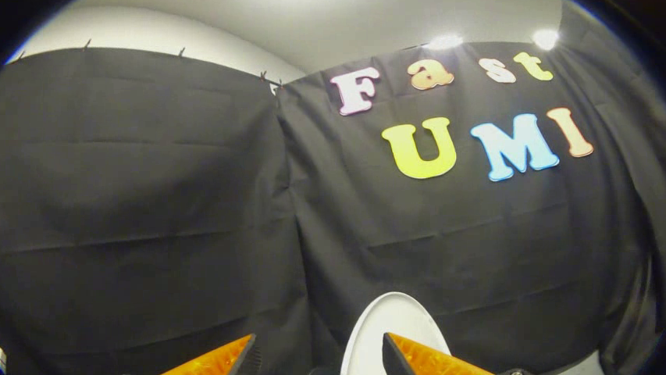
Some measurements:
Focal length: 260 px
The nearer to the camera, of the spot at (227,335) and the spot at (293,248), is the spot at (227,335).
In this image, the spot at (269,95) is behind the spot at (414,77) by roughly 24.9 cm.
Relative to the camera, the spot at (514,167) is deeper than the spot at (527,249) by 12.2 cm.
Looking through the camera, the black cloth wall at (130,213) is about 62.5 cm away.
